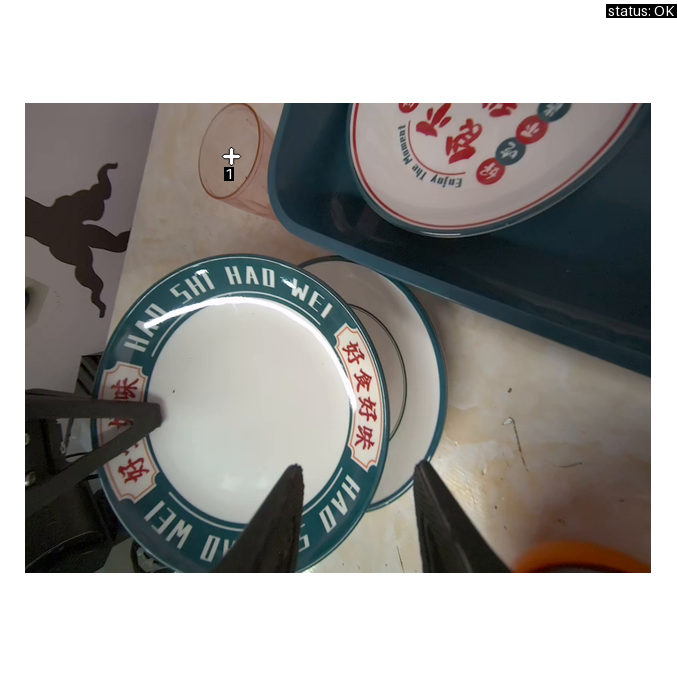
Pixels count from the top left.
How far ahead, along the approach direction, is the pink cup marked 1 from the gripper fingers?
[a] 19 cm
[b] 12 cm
a
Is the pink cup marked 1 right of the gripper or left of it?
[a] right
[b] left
b
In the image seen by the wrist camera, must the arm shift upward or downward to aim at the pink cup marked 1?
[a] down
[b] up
b
